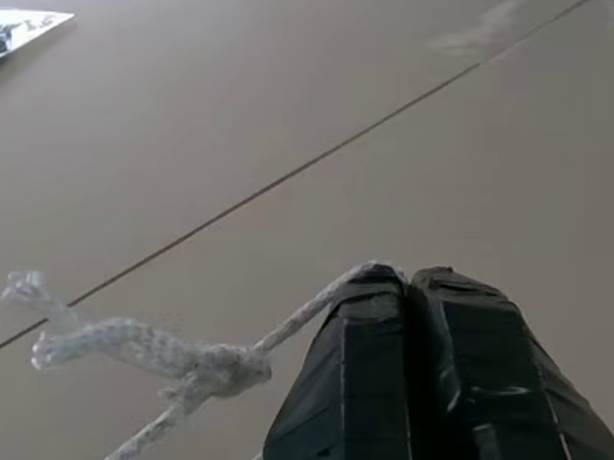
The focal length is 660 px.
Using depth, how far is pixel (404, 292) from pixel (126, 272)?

about 135mm

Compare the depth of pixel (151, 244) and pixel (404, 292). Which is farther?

pixel (151, 244)

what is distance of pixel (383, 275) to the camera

about 92mm

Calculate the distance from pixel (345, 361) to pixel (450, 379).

about 11mm

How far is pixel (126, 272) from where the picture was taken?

about 203mm

